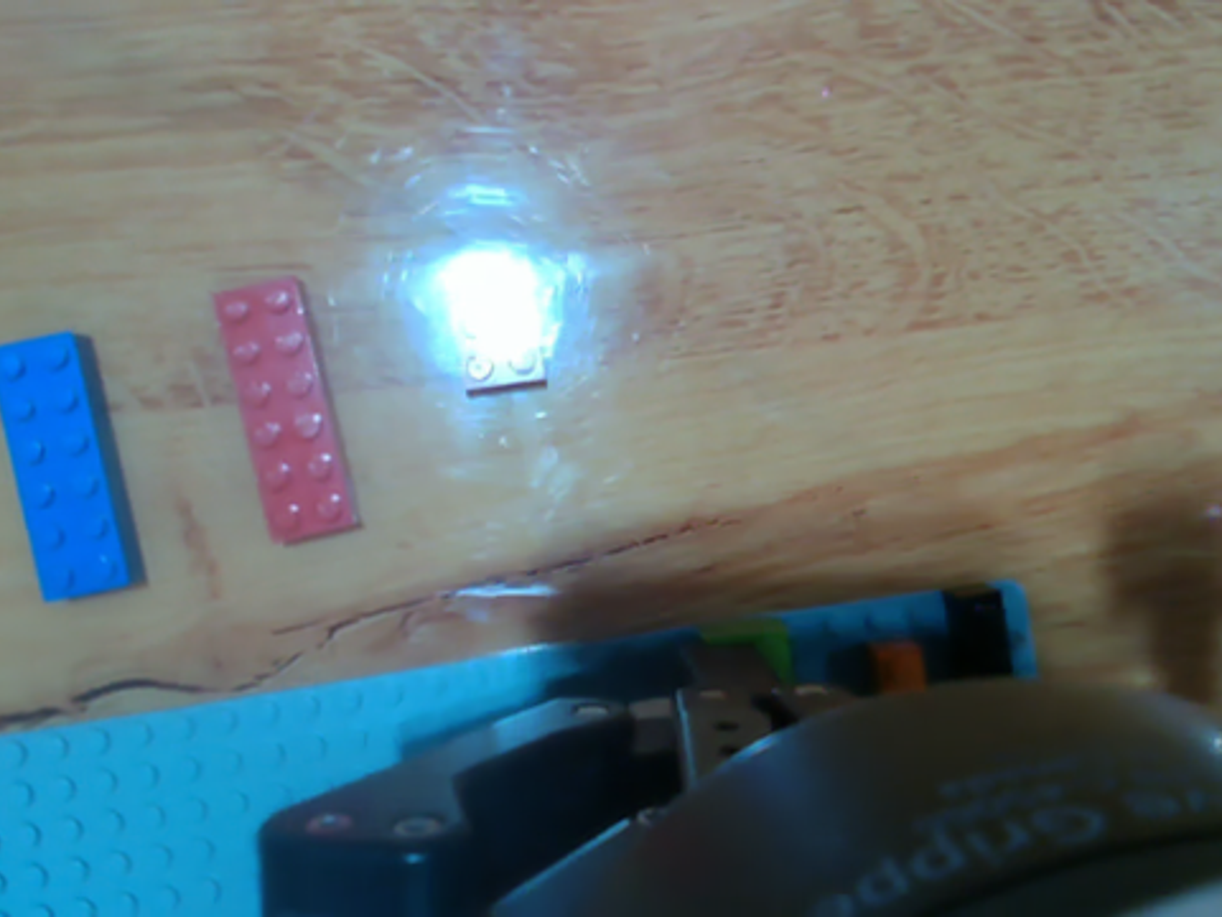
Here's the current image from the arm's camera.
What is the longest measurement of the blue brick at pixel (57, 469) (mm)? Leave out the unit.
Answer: 48
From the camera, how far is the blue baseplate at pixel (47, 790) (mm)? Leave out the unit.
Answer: 217
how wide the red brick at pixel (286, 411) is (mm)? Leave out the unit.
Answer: 17
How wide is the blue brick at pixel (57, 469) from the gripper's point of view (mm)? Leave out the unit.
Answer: 18
